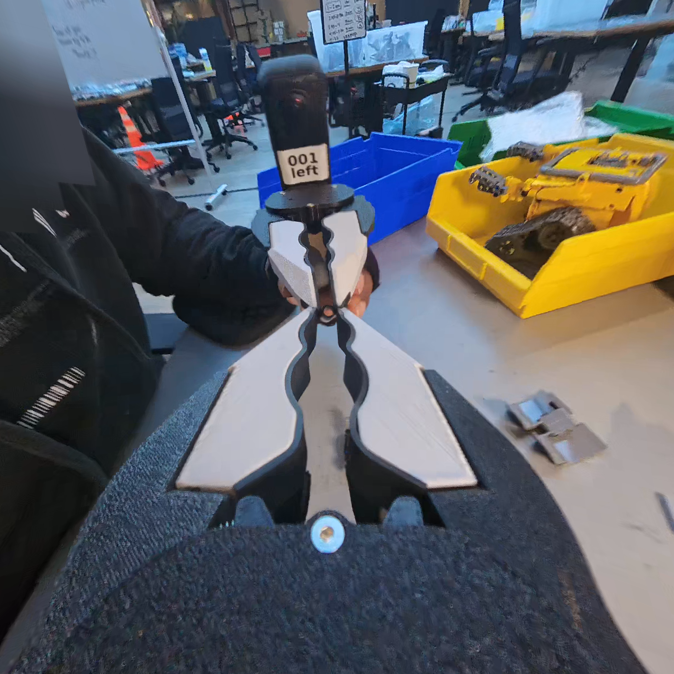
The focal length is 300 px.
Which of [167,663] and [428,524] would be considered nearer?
[167,663]

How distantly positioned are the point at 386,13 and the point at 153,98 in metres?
4.769

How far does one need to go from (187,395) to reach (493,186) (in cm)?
43.1

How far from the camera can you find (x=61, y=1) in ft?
6.082

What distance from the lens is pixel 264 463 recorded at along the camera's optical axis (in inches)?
2.62

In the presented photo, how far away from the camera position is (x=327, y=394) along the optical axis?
11.81 inches

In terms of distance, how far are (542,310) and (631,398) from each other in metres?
0.115

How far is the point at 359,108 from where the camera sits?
252.0 centimetres

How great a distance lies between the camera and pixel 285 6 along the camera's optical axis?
194.68 inches

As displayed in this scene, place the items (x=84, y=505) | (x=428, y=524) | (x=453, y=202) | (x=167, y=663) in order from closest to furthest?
(x=167, y=663), (x=428, y=524), (x=84, y=505), (x=453, y=202)

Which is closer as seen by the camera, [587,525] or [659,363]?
[587,525]

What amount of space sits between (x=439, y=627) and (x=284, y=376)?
0.065 metres

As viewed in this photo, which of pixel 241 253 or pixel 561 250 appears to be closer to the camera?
pixel 561 250

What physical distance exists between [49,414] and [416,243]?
48.2cm

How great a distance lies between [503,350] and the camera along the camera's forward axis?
31.4 centimetres

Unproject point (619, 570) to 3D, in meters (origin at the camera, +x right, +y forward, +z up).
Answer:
(0.170, 0.183, -0.141)

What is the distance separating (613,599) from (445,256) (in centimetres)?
39.1

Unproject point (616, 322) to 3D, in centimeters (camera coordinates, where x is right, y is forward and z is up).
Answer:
(29.6, 32.4, 1.5)

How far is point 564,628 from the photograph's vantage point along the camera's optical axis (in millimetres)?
42

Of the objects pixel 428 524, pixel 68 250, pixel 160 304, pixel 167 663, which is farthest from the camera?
pixel 160 304

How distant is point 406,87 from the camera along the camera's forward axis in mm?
1739

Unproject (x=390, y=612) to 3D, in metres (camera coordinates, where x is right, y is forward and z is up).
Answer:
(0.008, 0.043, -0.040)

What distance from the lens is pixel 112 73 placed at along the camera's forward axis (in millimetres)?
2100
